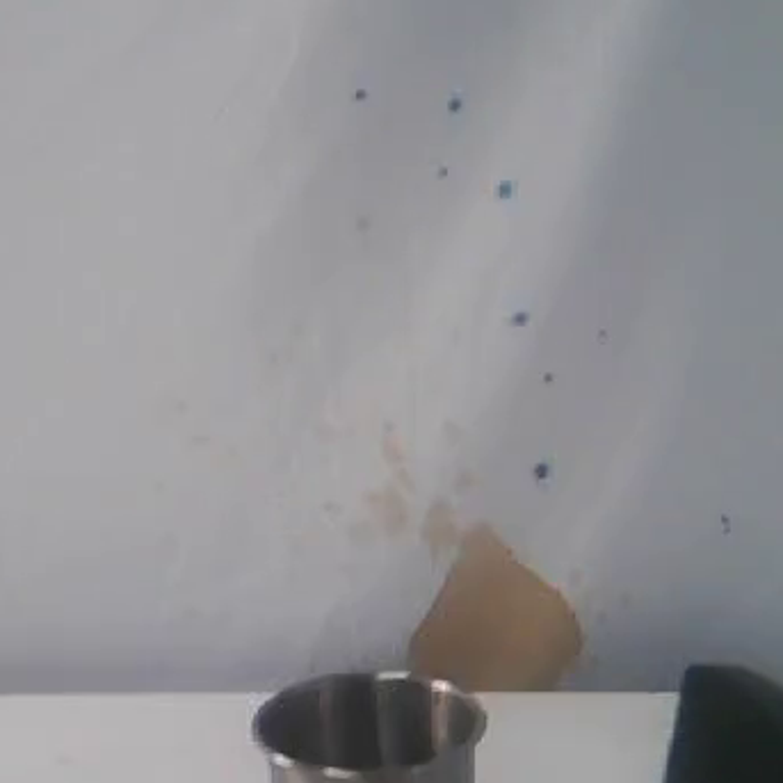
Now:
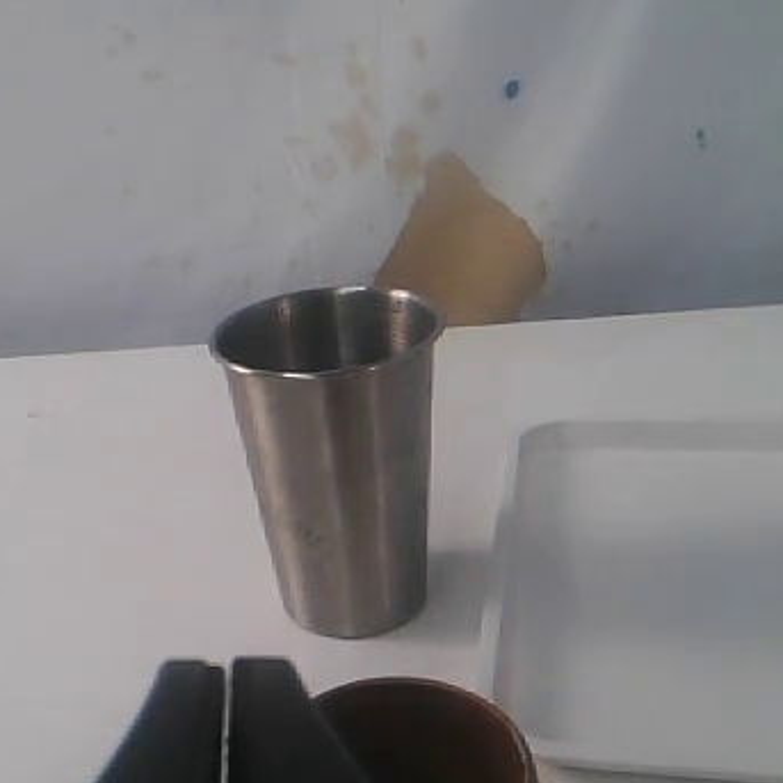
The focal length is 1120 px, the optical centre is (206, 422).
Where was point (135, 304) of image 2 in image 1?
[173, 652]
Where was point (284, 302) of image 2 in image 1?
[325, 686]
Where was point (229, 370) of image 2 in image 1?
[271, 761]
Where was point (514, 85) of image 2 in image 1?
[543, 468]
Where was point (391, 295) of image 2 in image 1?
[431, 686]
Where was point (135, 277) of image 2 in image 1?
[175, 625]
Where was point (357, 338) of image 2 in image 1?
[397, 729]
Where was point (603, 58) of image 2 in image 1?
[626, 447]
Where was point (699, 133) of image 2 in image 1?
[723, 520]
